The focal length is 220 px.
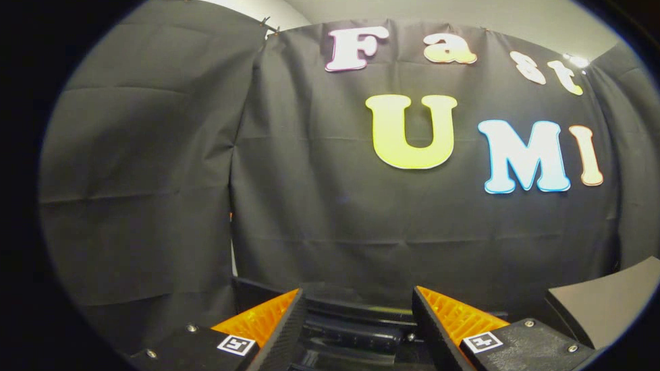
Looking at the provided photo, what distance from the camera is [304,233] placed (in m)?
0.706

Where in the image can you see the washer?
[364,353]

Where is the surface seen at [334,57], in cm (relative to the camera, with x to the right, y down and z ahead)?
(-0.6, -62.5, 79.5)

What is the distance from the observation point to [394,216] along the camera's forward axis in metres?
0.678

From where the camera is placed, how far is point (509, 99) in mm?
571

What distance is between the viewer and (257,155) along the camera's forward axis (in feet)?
2.401

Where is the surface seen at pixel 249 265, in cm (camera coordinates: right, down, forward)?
(-28.8, 30.6, 68.3)

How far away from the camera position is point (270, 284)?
2.201 feet

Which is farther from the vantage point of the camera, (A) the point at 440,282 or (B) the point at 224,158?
(B) the point at 224,158

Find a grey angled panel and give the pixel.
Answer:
(607, 298)

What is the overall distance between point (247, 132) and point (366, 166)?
1.481ft

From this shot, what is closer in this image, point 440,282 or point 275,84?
point 440,282

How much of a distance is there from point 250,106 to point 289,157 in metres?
0.304

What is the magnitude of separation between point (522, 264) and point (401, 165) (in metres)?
0.599

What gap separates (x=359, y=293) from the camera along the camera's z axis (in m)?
0.651

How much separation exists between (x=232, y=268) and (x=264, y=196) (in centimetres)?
31.1

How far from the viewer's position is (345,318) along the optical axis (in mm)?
202

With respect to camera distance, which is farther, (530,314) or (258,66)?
(258,66)

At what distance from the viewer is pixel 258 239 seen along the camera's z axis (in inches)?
27.04
